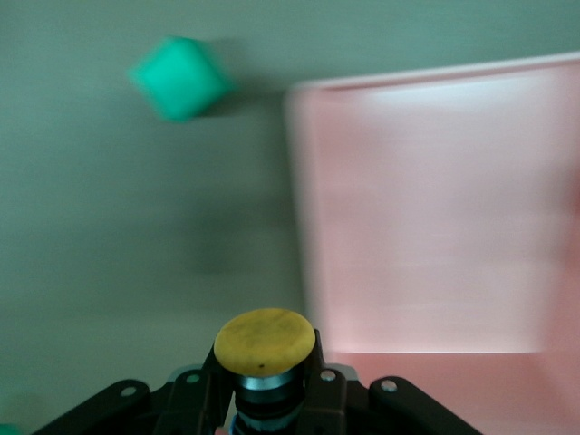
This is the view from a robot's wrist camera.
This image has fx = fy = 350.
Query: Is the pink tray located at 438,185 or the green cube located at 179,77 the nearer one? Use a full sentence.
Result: Of the pink tray located at 438,185 and the green cube located at 179,77, the one in front from the camera's view is the green cube.
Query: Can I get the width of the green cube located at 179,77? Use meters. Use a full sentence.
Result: For the green cube located at 179,77, the width is 0.064 m.
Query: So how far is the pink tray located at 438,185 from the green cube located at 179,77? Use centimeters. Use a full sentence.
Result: The distance from the pink tray located at 438,185 to the green cube located at 179,77 is 24.3 cm.
